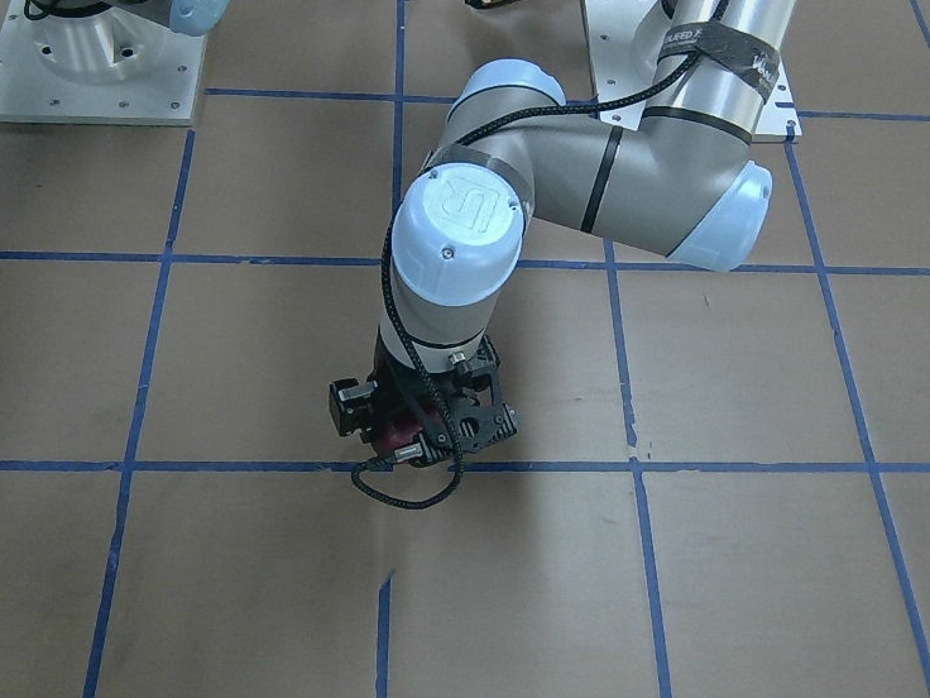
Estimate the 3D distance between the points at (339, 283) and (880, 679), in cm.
64.0
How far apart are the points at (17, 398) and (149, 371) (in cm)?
12.7
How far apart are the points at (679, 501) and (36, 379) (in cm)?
64.6
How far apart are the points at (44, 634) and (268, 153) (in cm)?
56.2
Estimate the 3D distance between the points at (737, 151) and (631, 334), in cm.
38.8
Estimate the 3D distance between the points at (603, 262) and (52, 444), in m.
0.60
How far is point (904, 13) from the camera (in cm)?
121.8
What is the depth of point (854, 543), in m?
0.84
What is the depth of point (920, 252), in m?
1.01
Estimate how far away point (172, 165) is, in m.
1.03
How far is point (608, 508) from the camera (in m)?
0.84
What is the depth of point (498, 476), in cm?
85.3
